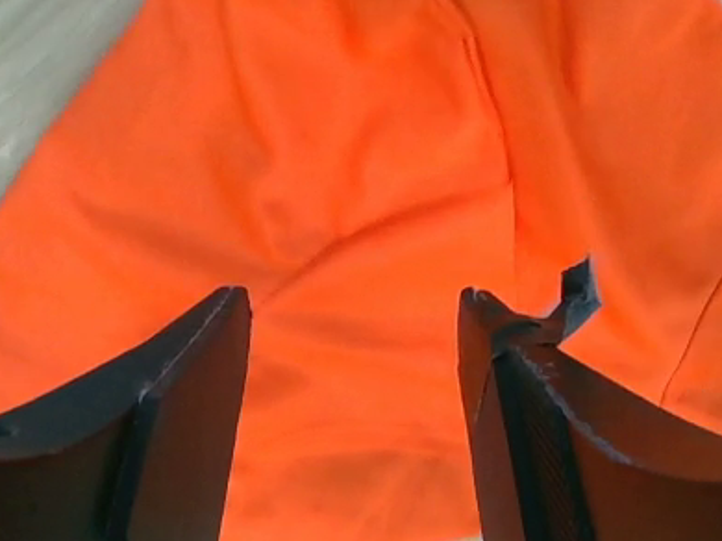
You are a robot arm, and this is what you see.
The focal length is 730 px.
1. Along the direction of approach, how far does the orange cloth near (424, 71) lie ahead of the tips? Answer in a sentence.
The fingertips would come level with the orange cloth after a forward move of 14.0 centimetres.
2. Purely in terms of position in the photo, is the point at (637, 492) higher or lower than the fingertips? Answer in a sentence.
In the photo, the point at (637, 492) appears lower than the fingertips.
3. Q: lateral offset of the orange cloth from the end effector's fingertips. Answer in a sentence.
The TCP must translate sideways to align with the orange cloth, by 2.6 centimetres to the right.
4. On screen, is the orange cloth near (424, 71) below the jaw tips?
No.
